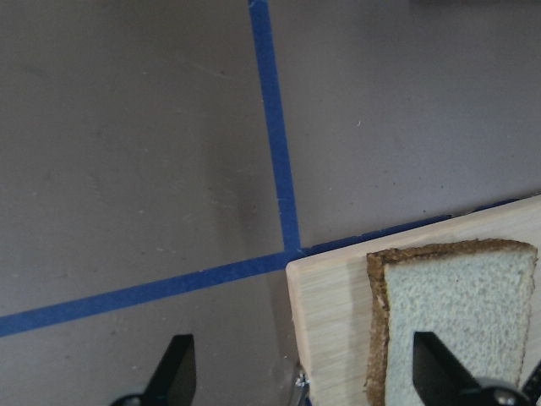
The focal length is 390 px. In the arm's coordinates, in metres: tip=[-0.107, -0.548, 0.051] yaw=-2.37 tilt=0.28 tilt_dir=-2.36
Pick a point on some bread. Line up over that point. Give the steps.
Bread: pixel (465, 291)
Going straight down, the gripper lands at: (262, 294)
Gap right in the picture ~ 0.113 m
Gap up in the picture ~ -0.003 m
Picture right, in the arm's axes = (cos(yaw), sin(yaw)) = (cos(-2.37), sin(-2.37)) = (-0.717, -0.697)
Picture up, in the arm's axes = (-sin(yaw), cos(yaw)) = (0.697, -0.717)
Move = gap right * picture right + gap up * picture up = 0.113 * (-0.717, -0.697) + (-0.003) * (0.697, -0.717) = (-0.083, -0.077) m
New position = tip + move = (-0.107, -0.548) + (-0.083, -0.077) = (-0.190, -0.625) m
Length of the move = sqrt((-0.083)**2 + (-0.077)**2) = 0.113 m
Already lined up (within 0.02 m)? 0.113 >= 0.02, so no
